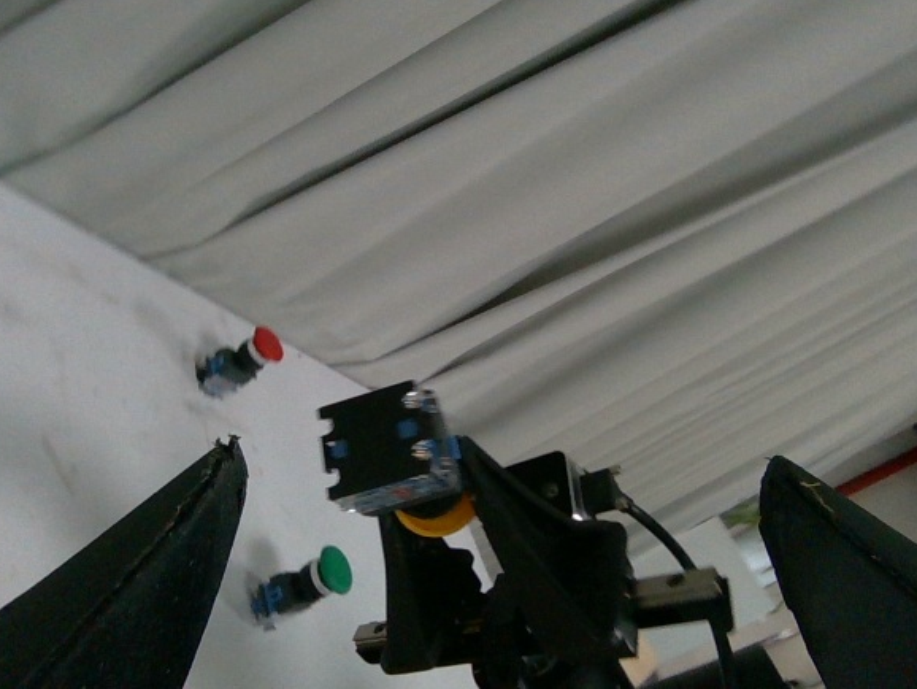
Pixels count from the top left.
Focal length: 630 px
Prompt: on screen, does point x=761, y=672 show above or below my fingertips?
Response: below

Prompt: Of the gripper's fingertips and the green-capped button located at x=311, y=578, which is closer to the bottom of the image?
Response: the green-capped button located at x=311, y=578

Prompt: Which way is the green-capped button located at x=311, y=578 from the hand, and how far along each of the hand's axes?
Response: left 10.4 centimetres, down 34.2 centimetres and forward 23.7 centimetres

